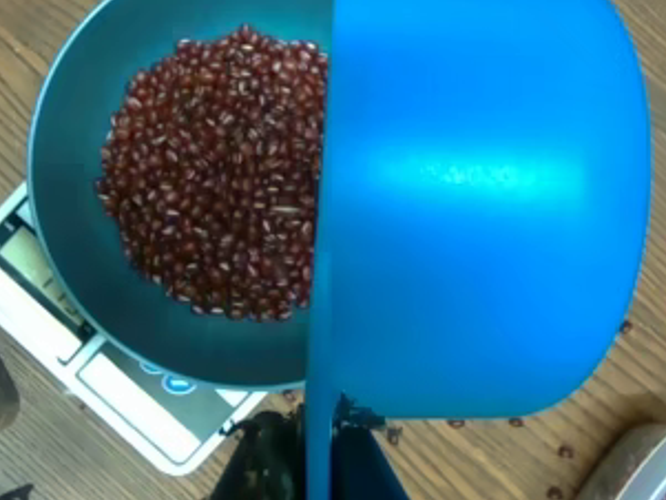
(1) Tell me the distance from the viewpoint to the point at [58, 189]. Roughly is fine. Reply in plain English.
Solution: Approximately 0.27 m.
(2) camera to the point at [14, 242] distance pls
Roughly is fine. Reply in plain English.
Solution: Maybe 0.34 m.
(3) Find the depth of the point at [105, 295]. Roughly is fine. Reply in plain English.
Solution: It's roughly 0.28 m from the lens.
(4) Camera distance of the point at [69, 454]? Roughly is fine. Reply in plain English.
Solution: The depth is 0.36 m.
